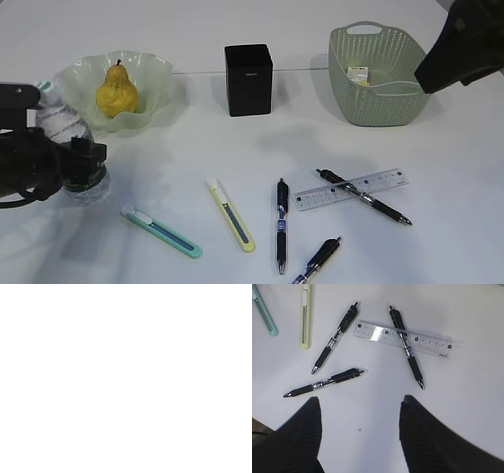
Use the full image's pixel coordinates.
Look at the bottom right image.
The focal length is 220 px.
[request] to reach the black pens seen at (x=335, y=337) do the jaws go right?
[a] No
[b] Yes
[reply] a
